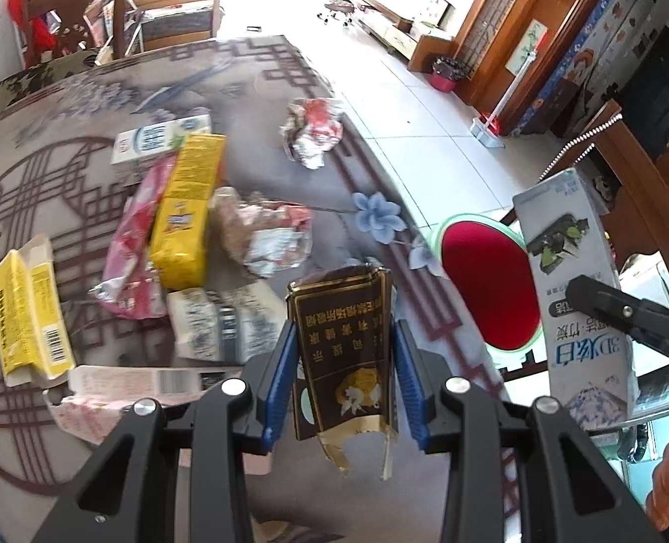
Is the spot at pixel (227,150) nearer to the camera than the brown packet at (342,362), or the other way round?
The brown packet at (342,362)
From the camera, how far is the spot at pixel (535,152) in centimetres?
Approximately 197.4 cm
15 cm — is the spot at pixel (191,433) closer than that to the camera?
Yes
Is it the spot at pixel (586,117) or the spot at pixel (231,326) that's farther from the camera?
The spot at pixel (586,117)
closer to camera: the spot at pixel (431,269) or the spot at pixel (517,357)?
The spot at pixel (431,269)
The spot at pixel (517,357) from the brown packet at (342,362), distance in centimetres?
Approximately 37.1 cm
